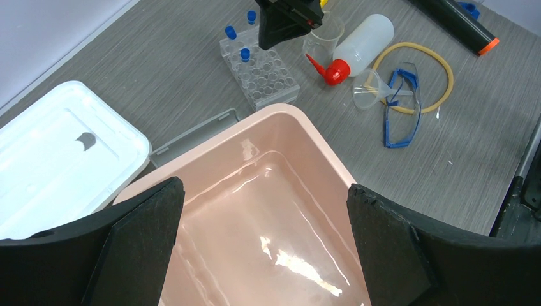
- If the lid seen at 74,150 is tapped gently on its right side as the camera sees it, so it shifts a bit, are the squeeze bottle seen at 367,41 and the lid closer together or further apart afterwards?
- further apart
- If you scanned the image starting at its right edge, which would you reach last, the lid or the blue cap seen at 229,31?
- the lid
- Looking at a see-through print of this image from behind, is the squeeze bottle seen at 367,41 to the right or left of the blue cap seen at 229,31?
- left
